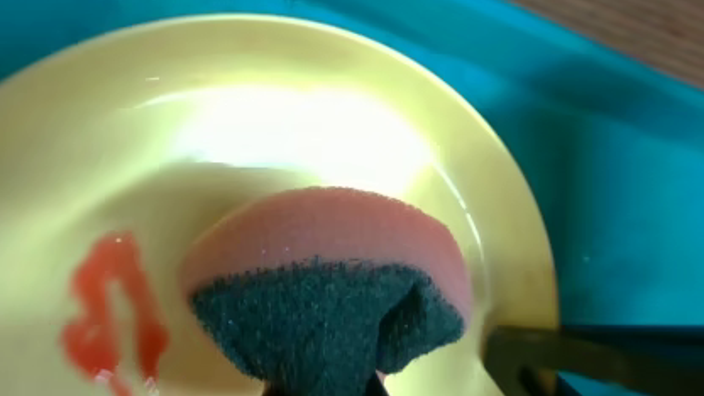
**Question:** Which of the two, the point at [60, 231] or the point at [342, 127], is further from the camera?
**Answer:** the point at [342, 127]

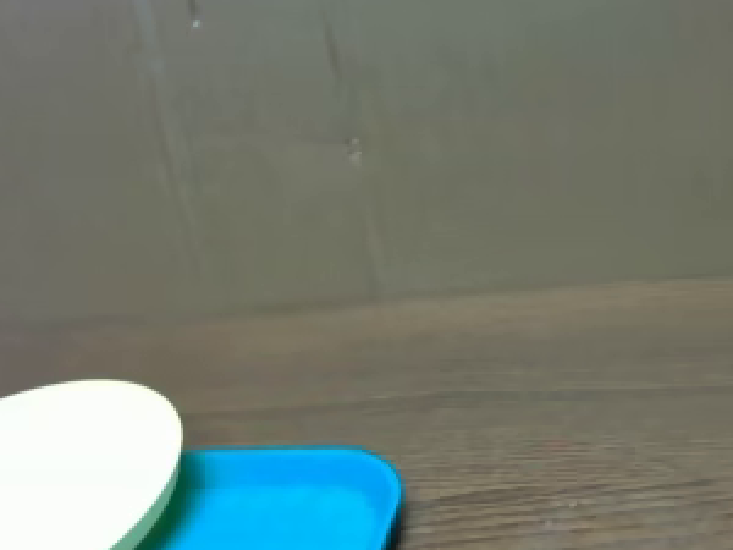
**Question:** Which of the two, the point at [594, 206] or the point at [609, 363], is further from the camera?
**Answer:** the point at [594, 206]

